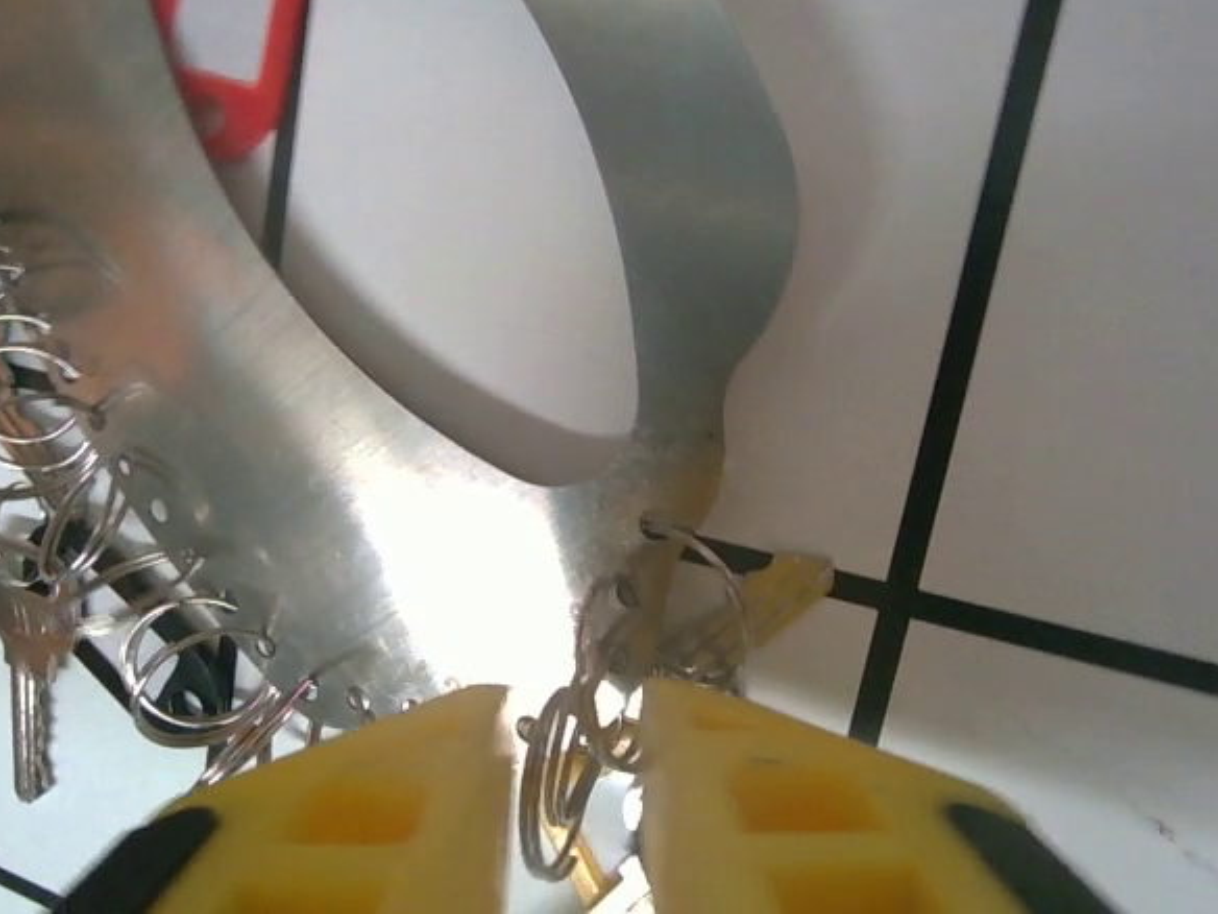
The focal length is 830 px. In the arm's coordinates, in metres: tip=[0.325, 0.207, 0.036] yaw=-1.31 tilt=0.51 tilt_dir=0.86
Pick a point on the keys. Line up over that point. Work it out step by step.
Keys: pixel (778, 591)
Going straight down, the gripper lands at: (624, 661)
Error right in the image ≈ 0.021 m
Error up in the image ≈ 0.011 m
Image right, in the arm's axes = (cos(yaw), sin(yaw)) = (cos(-1.31), sin(-1.31)) = (0.258, -0.966)
Image up, in the arm's axes = (-sin(yaw), cos(yaw)) = (0.966, 0.258)
Move = error right × image right + error up × image up = 0.021 × (0.258, -0.966) + 0.011 × (0.966, 0.258) = (0.016, -0.017) m
New position = tip + move = (0.325, 0.207) + (0.016, -0.017) = (0.341, 0.190) m
Length of the move = √(0.016² + (-0.017)²) = 0.023 m
Lined up to begin with (within 0.02 m)? 0.023 ≥ 0.02, so no
